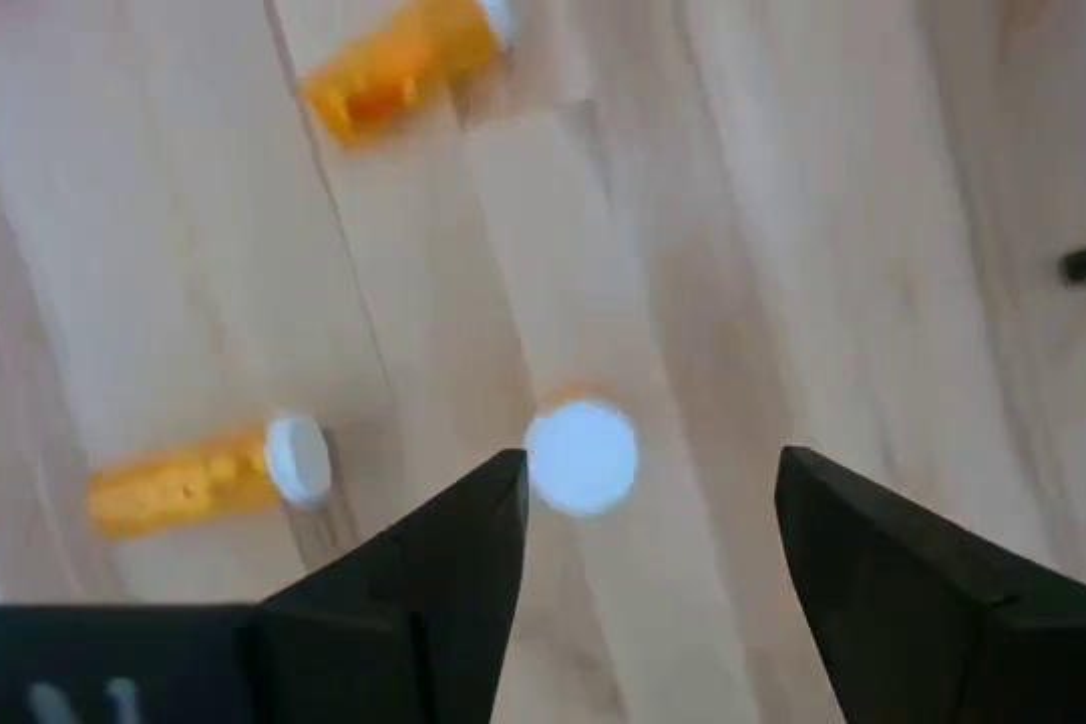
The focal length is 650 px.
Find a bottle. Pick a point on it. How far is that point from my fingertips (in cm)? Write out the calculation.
Where the fingertips would meet: at (657, 478), depth ≈ 10.9 cm
Bottle: at (226, 475), depth ≈ 18.7 cm
Ahead = object depth − fingertip depth = 18.7 − 10.9 = 7.8 cm
Right of the fingertips ≈ -11.7 cm
Down from the fingertips ≈ 1.3 cm
Total distance = √(ahead² + right² + down²) = √(7.8² + (-11.7)² + 1.3²) = 14.1 cm
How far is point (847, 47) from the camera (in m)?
0.21
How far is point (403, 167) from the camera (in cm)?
20.0
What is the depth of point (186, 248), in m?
0.20
